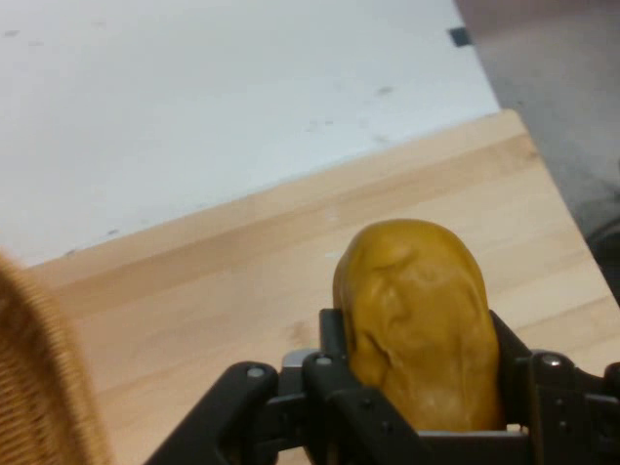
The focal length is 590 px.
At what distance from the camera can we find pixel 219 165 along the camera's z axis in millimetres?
435

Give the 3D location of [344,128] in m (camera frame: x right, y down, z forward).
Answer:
(0.026, -0.078, 0.443)

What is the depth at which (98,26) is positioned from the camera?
0.480 metres

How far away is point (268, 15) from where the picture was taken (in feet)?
1.574

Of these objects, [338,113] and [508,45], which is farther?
[508,45]

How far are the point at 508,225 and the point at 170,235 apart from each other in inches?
9.10

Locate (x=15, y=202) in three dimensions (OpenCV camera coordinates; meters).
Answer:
(-0.213, -0.022, 0.432)

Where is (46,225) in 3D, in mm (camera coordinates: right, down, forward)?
(-188, -5, 425)

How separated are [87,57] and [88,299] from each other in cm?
20.0

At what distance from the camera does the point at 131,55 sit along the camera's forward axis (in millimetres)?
470

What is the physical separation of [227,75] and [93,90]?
4.11 inches

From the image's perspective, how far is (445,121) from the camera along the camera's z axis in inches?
17.35

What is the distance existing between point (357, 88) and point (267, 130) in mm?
78

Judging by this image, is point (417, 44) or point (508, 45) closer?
point (417, 44)

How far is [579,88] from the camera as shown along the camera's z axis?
126.6 cm

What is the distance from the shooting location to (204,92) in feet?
1.501

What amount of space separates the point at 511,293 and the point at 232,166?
21.2cm

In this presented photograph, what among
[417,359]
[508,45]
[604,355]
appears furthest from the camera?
[508,45]

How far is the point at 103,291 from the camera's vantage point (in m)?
0.398

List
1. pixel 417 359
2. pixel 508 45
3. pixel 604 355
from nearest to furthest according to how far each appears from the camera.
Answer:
pixel 417 359 → pixel 604 355 → pixel 508 45

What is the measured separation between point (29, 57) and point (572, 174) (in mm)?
1051

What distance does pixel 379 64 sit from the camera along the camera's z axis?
463 millimetres
